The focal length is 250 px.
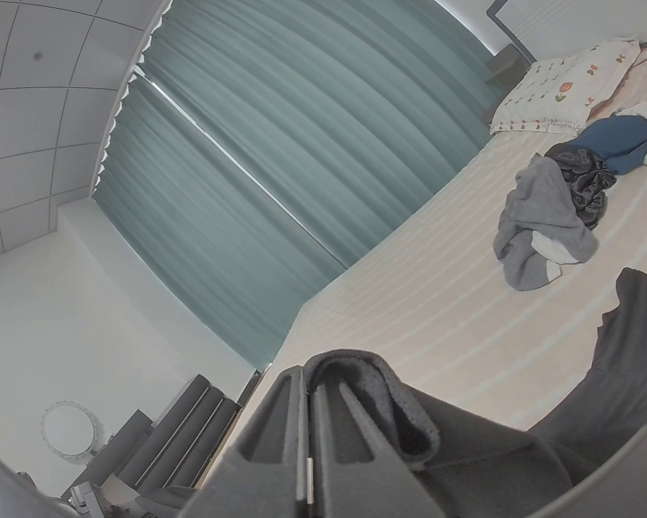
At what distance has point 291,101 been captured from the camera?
140.5 cm

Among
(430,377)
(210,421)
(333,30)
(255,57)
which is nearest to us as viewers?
(430,377)

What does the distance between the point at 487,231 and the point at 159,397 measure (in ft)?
9.084

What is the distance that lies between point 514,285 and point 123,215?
308.2 centimetres

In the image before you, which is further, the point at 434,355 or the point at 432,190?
the point at 432,190

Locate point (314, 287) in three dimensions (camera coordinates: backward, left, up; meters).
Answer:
(-1.943, 0.066, -0.221)

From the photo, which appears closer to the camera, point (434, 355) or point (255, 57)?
point (434, 355)

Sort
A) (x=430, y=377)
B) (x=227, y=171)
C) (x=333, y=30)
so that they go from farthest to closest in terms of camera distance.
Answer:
1. (x=227, y=171)
2. (x=333, y=30)
3. (x=430, y=377)

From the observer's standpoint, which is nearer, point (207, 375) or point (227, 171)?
point (227, 171)

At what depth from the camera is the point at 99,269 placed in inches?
74.79

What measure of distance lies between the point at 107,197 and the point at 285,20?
2537 millimetres

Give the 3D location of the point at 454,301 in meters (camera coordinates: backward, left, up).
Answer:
(-0.539, -0.303, -0.101)

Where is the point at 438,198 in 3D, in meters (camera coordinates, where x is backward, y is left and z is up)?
(-1.106, -0.553, 0.279)

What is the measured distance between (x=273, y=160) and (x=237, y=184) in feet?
1.149

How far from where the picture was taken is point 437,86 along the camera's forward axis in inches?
47.63

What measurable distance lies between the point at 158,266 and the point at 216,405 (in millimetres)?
1526

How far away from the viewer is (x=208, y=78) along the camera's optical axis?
4.636ft

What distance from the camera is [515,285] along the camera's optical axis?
15.89 inches

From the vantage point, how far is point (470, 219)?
0.729 metres

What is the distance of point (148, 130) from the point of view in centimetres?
167.3

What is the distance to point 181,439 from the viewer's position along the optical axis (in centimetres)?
160.3

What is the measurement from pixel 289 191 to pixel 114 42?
1.937m

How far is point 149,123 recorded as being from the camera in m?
1.643
